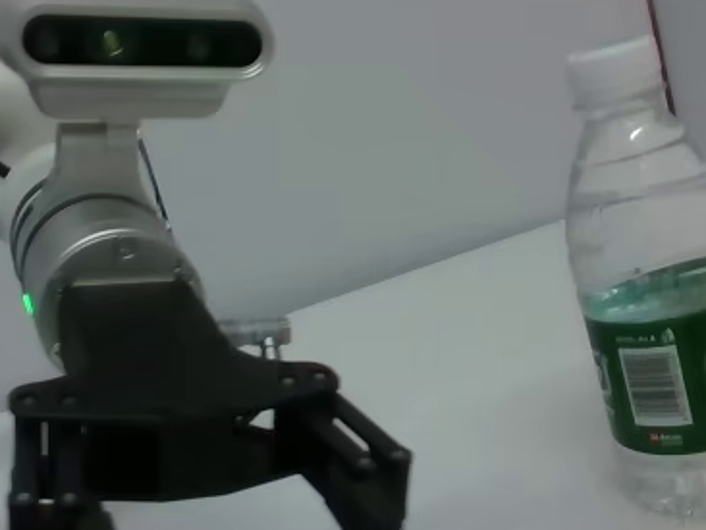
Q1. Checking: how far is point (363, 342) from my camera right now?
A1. Approximately 758 mm

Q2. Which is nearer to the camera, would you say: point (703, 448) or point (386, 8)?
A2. Point (703, 448)

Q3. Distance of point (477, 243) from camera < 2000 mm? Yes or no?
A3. Yes

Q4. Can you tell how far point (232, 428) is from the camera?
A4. Approximately 301 mm

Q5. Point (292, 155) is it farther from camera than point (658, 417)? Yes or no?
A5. Yes

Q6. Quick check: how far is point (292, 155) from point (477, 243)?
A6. Approximately 165 mm

